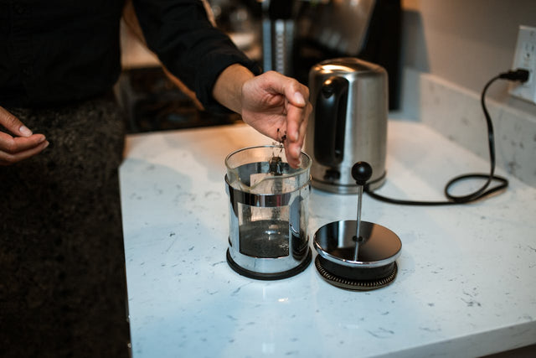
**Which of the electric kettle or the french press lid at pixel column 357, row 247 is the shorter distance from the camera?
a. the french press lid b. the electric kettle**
a

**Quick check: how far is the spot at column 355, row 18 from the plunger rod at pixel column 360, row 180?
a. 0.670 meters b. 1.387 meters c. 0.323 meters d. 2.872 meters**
a

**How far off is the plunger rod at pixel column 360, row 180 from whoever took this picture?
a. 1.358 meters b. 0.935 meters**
b

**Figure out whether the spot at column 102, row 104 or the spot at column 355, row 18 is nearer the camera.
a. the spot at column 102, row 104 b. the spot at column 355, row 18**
a

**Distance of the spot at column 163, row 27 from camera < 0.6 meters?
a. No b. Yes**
a

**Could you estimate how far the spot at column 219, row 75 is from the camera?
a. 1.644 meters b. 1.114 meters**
b

